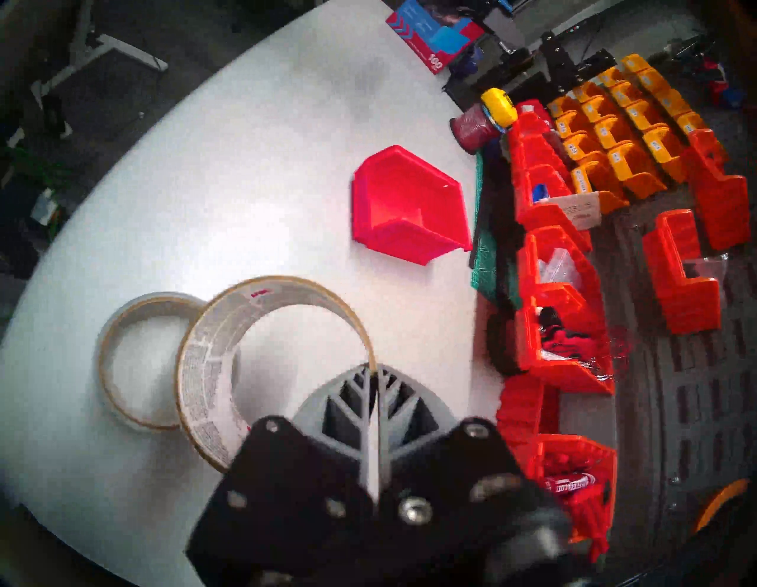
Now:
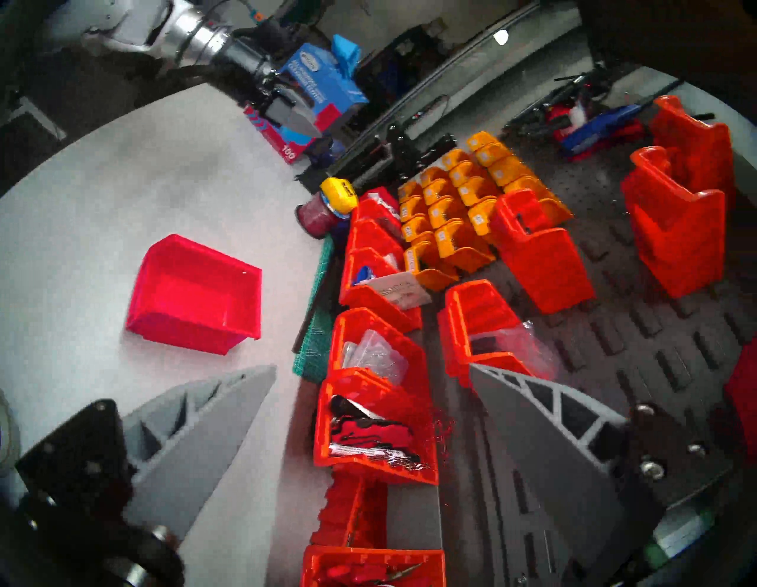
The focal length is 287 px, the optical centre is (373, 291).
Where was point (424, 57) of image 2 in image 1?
out of view
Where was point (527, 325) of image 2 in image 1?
[725, 256]
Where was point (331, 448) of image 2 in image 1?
[541, 353]
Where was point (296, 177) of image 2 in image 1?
[443, 88]
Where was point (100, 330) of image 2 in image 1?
[330, 240]
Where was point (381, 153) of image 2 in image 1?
[530, 64]
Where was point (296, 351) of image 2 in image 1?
[471, 266]
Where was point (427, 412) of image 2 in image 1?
[605, 331]
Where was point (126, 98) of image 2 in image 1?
[220, 24]
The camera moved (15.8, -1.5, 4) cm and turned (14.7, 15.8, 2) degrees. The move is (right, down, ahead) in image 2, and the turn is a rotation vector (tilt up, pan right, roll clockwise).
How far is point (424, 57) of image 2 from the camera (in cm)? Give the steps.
Same point in image 1: out of view, so can't triangulate
Estimated depth ≈ 354.1 cm
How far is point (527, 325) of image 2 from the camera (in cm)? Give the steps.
Same point in image 1: (725, 256)
Lens distortion: too large to triangulate
Estimated depth ≈ 27.1 cm
